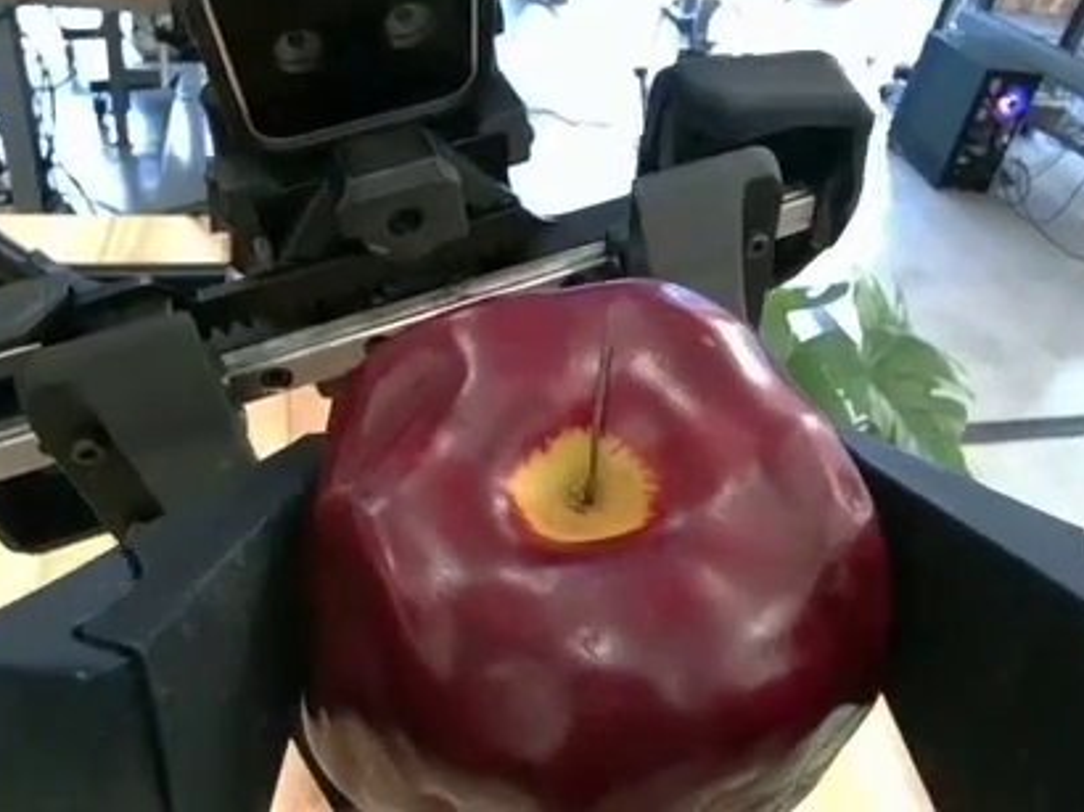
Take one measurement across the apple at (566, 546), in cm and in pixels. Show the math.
Physical size ≈ 5.6 cm
Edges: (310, 546), (881, 546)
Size in pixels = 881 - 310 = 571 px
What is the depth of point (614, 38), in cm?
402.0
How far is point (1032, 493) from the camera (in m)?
1.959
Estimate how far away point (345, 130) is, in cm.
15.8
